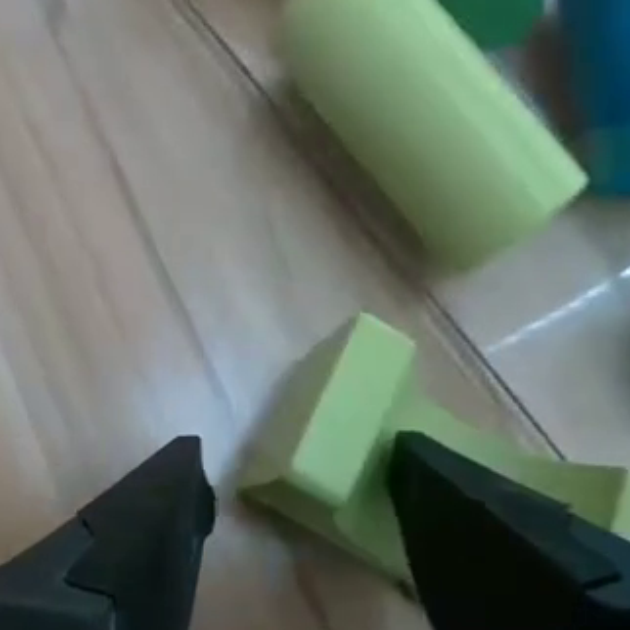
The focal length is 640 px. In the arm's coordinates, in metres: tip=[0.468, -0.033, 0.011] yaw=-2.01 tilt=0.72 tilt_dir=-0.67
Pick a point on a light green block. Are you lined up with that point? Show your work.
Light green block: pixel (337, 415)
Going straight down, the gripper lands at: (308, 462)
Error right in the picture: about 0.000 m
Error up in the picture: about 0.005 m
Picture right, in the arm's axes = (cos(yaw), sin(yaw)) = (cos(-2.01), sin(-2.01)) = (-0.425, -0.905)
Picture up, in the arm's axes = (-sin(yaw), cos(yaw)) = (0.905, -0.425)
Move = error right * picture right + error up * picture up = 0.000 * (-0.425, -0.905) + 0.005 * (0.905, -0.425) = (0.005, -0.002) m
Goal = tip + move = (0.468, -0.033) + (0.005, -0.002) = (0.473, -0.035) m
Distance to move = sqrt(0.005^2 + (-0.002)^2) = 0.005 m
Lined up (within 0.02 m)? 0.005 < 0.02, so yes
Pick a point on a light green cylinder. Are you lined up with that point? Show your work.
Light green cylinder: pixel (431, 130)
Going straight down, the gripper lands at: (308, 462)
Error right in the picture: about 0.018 m
Error up in the picture: about 0.057 m
Picture right, in the arm's axes = (cos(yaw), sin(yaw)) = (cos(-2.01), sin(-2.01)) = (-0.425, -0.905)
Picture up, in the arm's axes = (-sin(yaw), cos(yaw)) = (0.905, -0.425)
Move = error right * picture right + error up * picture up = 0.018 * (-0.425, -0.905) + 0.057 * (0.905, -0.425) = (0.044, -0.041) m
Goal = tip + move = (0.468, -0.033) + (0.044, -0.041) = (0.512, -0.074) m
Distance to move = sqrt(0.044^2 + (-0.041)^2) = 0.060 m
Lined up (within 0.02 m)? 0.060 >= 0.02, so no
